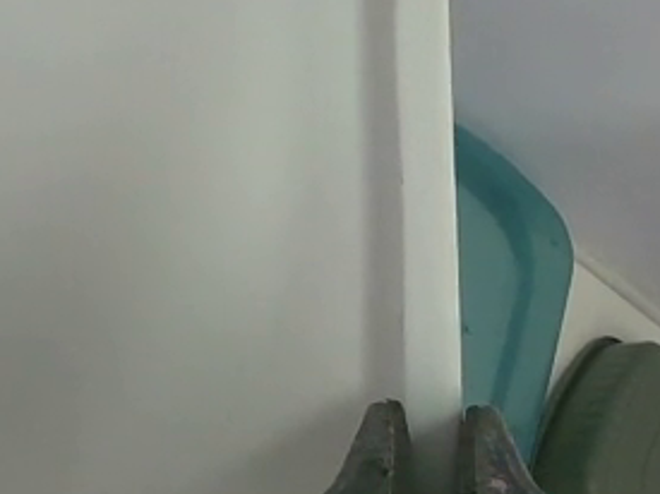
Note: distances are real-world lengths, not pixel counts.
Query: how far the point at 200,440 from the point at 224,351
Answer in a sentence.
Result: The point at 200,440 and the point at 224,351 are 0.018 meters apart.
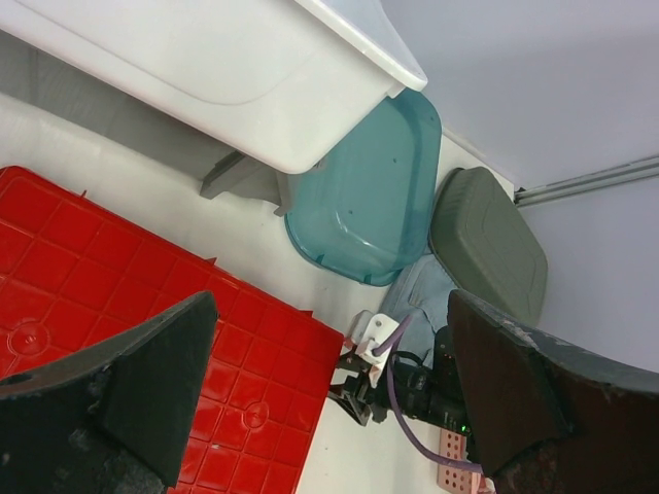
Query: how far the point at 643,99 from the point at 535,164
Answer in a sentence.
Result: The point at 643,99 and the point at 535,164 are 0.252 meters apart.
